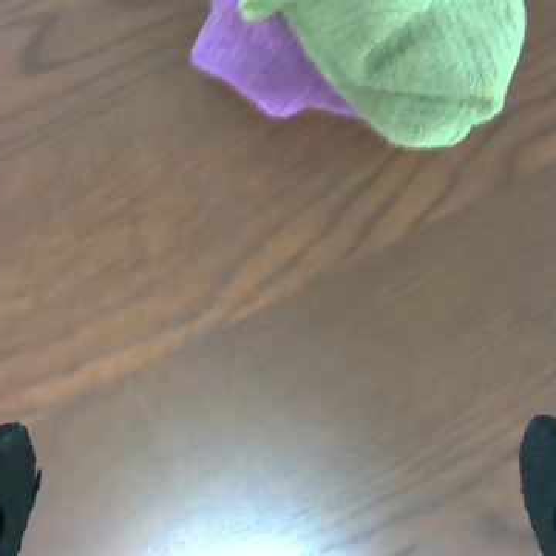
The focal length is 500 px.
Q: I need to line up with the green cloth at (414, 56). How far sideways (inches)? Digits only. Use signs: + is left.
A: -3.2
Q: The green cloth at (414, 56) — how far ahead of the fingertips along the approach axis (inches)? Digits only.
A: 9.2
